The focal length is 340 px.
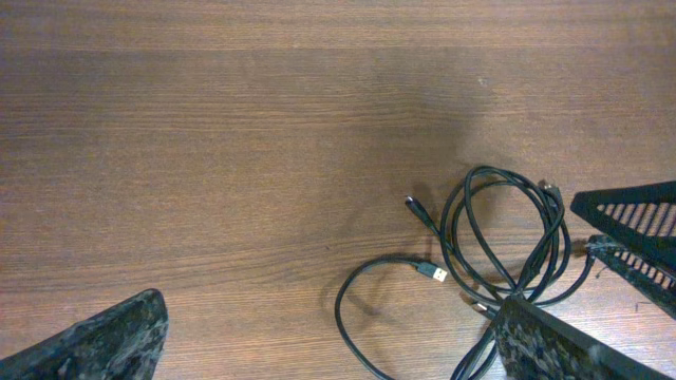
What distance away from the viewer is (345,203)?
15.11 inches

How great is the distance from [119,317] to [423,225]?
343 millimetres

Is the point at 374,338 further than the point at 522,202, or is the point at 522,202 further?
the point at 522,202

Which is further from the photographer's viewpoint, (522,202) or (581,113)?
(581,113)

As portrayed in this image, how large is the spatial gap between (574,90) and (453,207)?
235 mm

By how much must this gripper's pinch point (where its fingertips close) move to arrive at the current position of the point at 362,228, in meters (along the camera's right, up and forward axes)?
(0.027, -0.008, 0.284)

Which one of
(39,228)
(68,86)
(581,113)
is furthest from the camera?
(581,113)

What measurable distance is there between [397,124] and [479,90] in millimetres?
118

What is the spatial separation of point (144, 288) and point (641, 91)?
653mm

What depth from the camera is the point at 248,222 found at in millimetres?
370

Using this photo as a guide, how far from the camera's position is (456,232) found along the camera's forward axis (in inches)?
15.26

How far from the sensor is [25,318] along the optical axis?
13.04 inches

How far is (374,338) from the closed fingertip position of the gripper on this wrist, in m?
0.289

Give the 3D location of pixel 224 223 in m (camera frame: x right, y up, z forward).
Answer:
(-0.123, -0.035, 0.368)

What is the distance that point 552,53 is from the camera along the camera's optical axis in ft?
1.485

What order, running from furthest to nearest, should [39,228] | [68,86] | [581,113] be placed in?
1. [581,113]
2. [68,86]
3. [39,228]

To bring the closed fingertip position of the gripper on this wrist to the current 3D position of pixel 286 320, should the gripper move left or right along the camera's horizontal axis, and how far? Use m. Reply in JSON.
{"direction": "left", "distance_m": 0.053}

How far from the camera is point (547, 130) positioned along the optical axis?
427 mm

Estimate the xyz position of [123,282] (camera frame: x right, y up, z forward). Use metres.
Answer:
(-0.219, -0.093, 0.346)

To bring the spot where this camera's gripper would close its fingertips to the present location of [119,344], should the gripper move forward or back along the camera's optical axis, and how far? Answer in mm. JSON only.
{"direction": "back", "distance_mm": 22}

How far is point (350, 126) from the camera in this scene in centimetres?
40.4

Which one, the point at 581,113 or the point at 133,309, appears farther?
the point at 581,113

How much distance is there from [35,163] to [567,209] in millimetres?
602

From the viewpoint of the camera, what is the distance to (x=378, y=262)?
1.217 feet

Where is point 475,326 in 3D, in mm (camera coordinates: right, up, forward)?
(148, -147, 367)

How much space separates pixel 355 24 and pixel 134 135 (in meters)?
0.296

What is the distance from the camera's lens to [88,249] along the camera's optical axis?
350 mm
